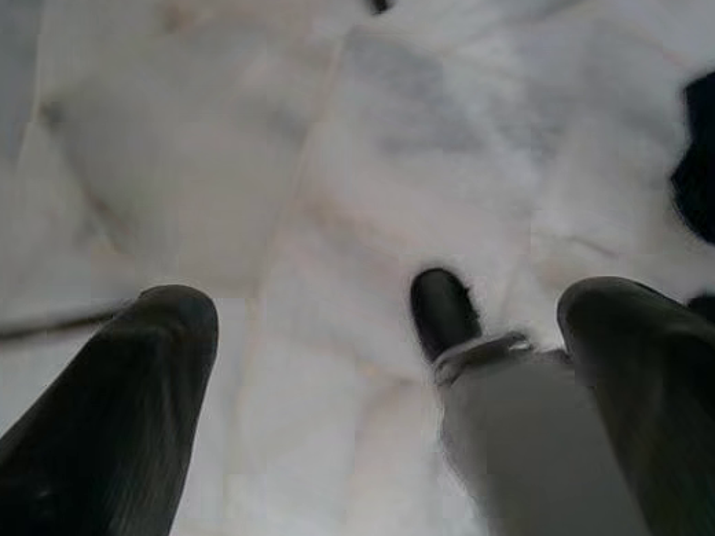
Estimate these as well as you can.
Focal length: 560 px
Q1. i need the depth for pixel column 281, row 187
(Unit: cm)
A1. approx. 62.2 cm

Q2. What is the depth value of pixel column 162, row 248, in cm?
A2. approx. 62.9 cm

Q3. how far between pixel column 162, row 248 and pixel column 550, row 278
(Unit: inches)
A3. approx. 17.1 in

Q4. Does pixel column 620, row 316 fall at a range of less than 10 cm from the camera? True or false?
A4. true

